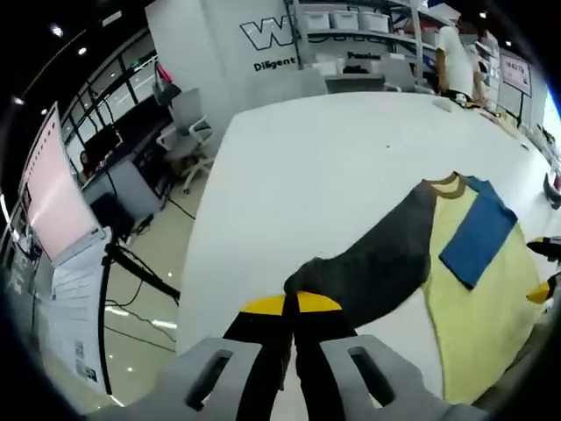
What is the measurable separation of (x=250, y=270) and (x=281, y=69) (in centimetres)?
254.5

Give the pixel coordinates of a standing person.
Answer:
[456,61]

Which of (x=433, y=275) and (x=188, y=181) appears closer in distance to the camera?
(x=433, y=275)

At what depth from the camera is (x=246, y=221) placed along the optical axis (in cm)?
33.9

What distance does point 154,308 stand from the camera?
1005mm

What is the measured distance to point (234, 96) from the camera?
6.582 feet

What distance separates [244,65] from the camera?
1.786 m

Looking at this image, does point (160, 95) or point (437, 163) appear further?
point (160, 95)

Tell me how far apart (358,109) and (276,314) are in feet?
2.511

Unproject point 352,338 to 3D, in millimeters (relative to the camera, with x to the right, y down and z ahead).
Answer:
(27, 51, 58)

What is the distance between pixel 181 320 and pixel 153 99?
2.911 metres

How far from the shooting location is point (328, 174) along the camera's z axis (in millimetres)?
382

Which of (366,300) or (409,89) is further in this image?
(409,89)

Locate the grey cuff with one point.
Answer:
[302, 281]

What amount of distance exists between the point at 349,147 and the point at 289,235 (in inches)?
11.39

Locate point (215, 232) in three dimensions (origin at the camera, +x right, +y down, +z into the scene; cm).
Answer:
(-13.3, 4.2, 33.6)

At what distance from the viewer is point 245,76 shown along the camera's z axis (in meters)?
1.900

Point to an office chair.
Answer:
[188,132]

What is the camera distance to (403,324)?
16.7cm

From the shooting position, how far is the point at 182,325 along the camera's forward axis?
219 millimetres
